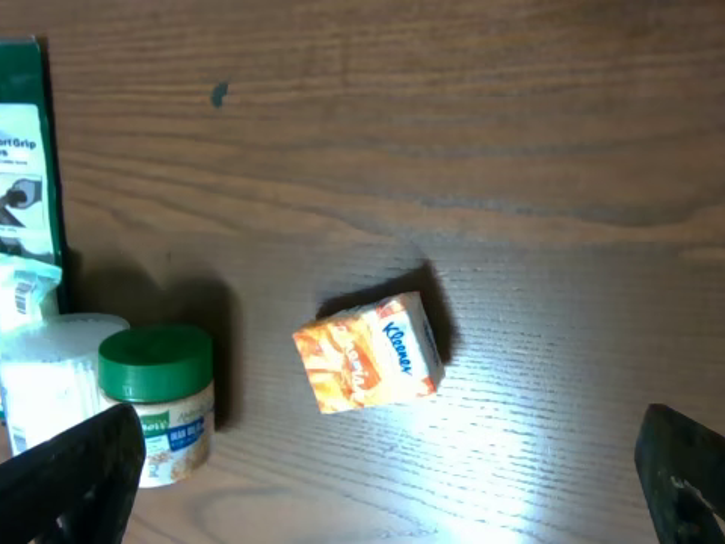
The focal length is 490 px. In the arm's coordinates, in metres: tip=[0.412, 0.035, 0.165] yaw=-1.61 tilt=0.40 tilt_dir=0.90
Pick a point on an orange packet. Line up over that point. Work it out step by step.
Orange packet: at (366, 348)
Spot straight below the gripper: (494, 275)
Offset right in the image: about -0.061 m
Offset up in the image: about -0.037 m
Image right, in the arm's axes = (cos(yaw), sin(yaw)) = (cos(-1.61), sin(-1.61)) = (-0.039, -0.999)
Image up, in the arm's axes = (-sin(yaw), cos(yaw)) = (0.999, -0.039)
Move = offset right * image right + offset up * image up = -0.061 * (-0.039, -0.999) + (-0.037) * (0.999, -0.039) = (-0.035, 0.062) m
New position = tip + move = (0.412, 0.035) + (-0.035, 0.062) = (0.377, 0.097) m
Distance to move = sqrt((-0.035)^2 + 0.062^2) = 0.071 m
Lined up before the move (within 0.02 m)? 0.071 >= 0.02, so no
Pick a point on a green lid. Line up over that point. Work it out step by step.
Green lid: at (154, 357)
Spot straight below the gripper: (494, 275)
Offset right in the image: about -0.186 m
Offset up in the image: about -0.053 m
Image right, in the arm's axes = (cos(yaw), sin(yaw)) = (cos(-1.61), sin(-1.61)) = (-0.039, -0.999)
Image up, in the arm's axes = (-sin(yaw), cos(yaw)) = (0.999, -0.039)
Move = offset right * image right + offset up * image up = -0.186 * (-0.039, -0.999) + (-0.053) * (0.999, -0.039) = (-0.046, 0.188) m
New position = tip + move = (0.412, 0.035) + (-0.046, 0.188) = (0.366, 0.223) m
Distance to move = sqrt((-0.046)^2 + 0.188^2) = 0.194 m
Lined up before the move (within 0.02 m)? 0.194 >= 0.02, so no
